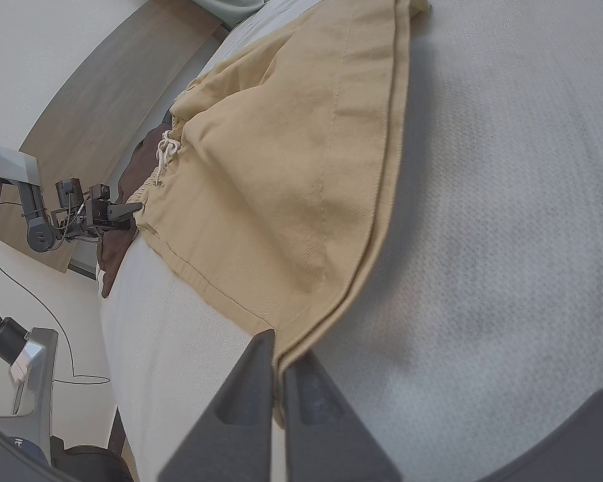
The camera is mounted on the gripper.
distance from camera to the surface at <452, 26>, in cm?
Depth: 9.7 cm.

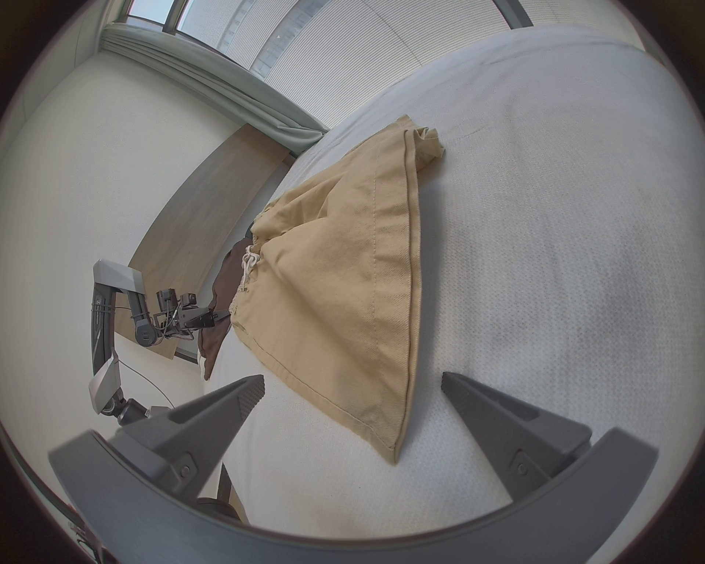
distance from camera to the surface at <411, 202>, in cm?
Depth: 9.2 cm.

